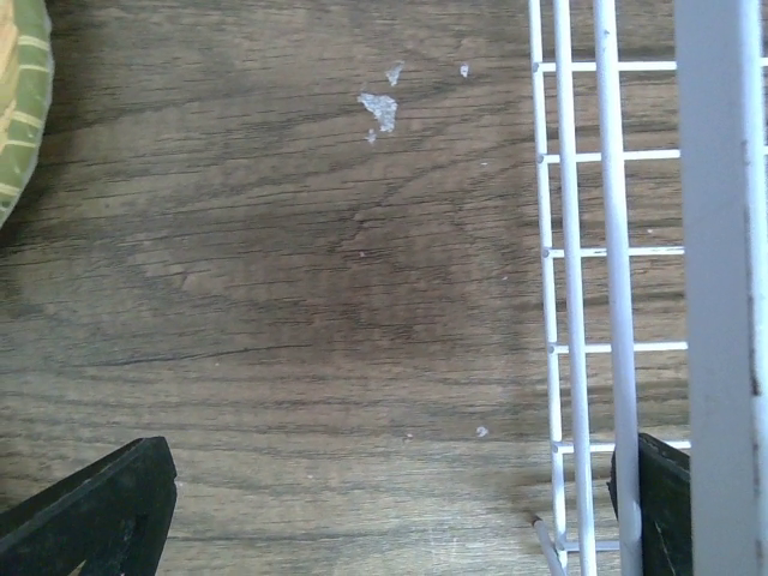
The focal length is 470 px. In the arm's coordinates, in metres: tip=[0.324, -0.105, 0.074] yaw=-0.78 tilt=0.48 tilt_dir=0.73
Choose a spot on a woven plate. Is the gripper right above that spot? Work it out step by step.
Woven plate: pixel (25, 24)
Going straight down, the gripper lands at: (385, 403)
Offset right in the image ≈ -0.105 m
Offset up in the image ≈ 0.116 m
Image right, in the arm's axes = (cos(yaw), sin(yaw)) = (cos(-0.78), sin(-0.78)) = (0.711, -0.703)
Image up, in the arm's axes = (-sin(yaw), cos(yaw)) = (0.703, 0.711)
Move = offset right × image right + offset up × image up = -0.105 × (0.711, -0.703) + 0.116 × (0.703, 0.711) = (0.007, 0.156) m
Goal = tip + move = (0.324, -0.105) + (0.007, 0.156) = (0.331, 0.051) m
Length of the move = √(0.007² + 0.156²) = 0.156 m
Lined up (within 0.02 m)? 0.156 ≥ 0.02, so no
